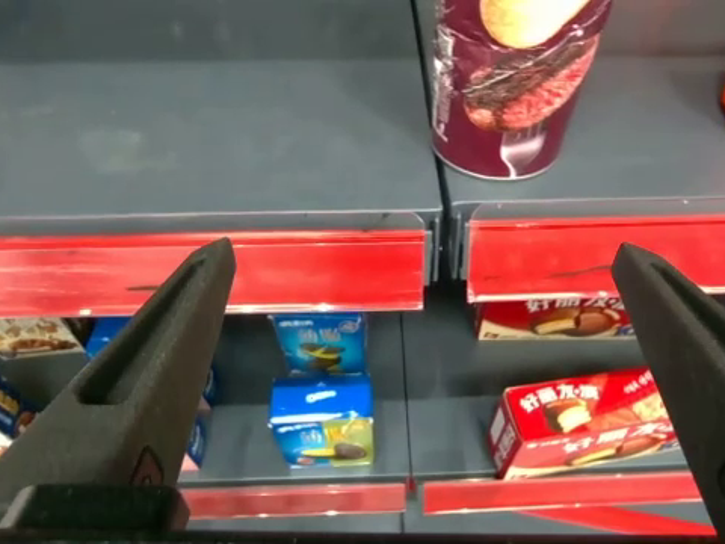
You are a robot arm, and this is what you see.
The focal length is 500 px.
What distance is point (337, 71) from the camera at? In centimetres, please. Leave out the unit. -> 29.5
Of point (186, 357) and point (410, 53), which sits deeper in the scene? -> point (410, 53)
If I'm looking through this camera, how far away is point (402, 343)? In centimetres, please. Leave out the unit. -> 60.5
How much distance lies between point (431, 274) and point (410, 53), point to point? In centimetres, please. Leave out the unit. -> 15.6
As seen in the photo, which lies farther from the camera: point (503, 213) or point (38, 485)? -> point (503, 213)
